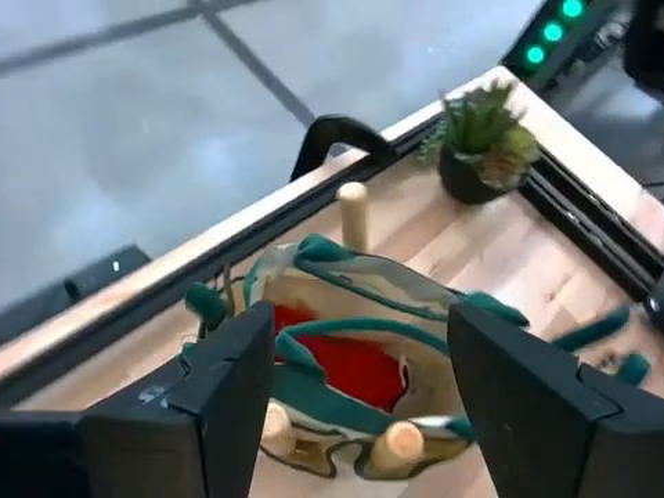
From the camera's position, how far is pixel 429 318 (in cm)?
27.7

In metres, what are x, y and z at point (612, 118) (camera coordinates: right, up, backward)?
(1.471, 0.688, -2.371)

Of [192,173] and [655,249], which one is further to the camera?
[192,173]

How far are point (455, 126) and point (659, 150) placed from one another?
2.462 m

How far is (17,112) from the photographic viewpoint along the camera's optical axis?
4.594 feet

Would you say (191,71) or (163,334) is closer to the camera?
(163,334)

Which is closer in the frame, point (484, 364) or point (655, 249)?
point (484, 364)

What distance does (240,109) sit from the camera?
1.678 metres

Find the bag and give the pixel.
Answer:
[358, 332]

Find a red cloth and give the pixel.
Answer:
(347, 367)

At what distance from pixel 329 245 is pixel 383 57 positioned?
6.752 ft

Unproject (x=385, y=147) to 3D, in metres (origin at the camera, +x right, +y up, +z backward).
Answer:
(0.057, 0.110, -0.489)

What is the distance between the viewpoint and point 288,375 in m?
0.234

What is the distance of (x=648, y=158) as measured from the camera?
7.438 feet

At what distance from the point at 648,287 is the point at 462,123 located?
0.984 ft

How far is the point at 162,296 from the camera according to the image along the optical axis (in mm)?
367

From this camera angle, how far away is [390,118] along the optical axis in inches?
74.90

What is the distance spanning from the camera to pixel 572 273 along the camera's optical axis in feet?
1.715

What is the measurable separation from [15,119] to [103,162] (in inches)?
12.15
